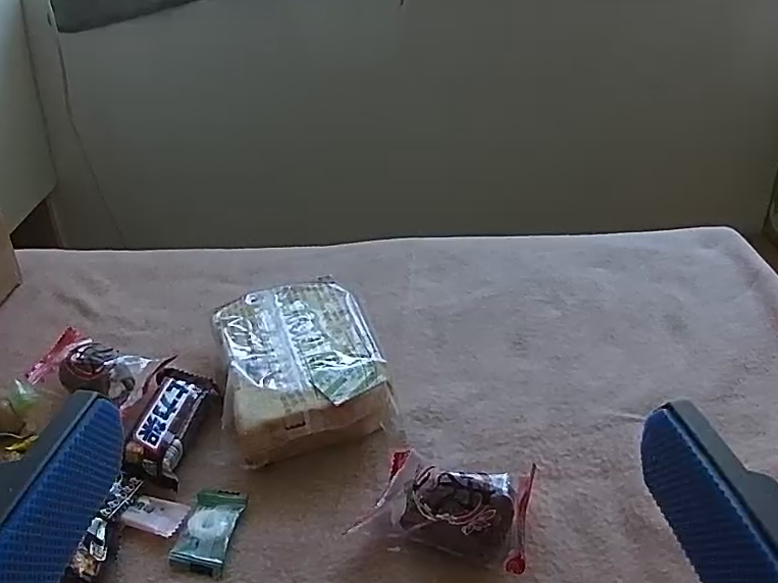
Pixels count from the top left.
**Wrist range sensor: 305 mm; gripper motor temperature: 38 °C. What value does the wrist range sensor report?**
The wrist range sensor reports 305 mm.

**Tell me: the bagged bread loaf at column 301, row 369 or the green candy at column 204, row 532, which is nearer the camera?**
The green candy

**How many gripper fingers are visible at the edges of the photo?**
Two gripper fingers

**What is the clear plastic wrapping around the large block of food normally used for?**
Keeping food fresh and clean

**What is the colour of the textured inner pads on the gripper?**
Blue

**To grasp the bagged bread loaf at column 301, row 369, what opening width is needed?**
About 8.0 centimeters

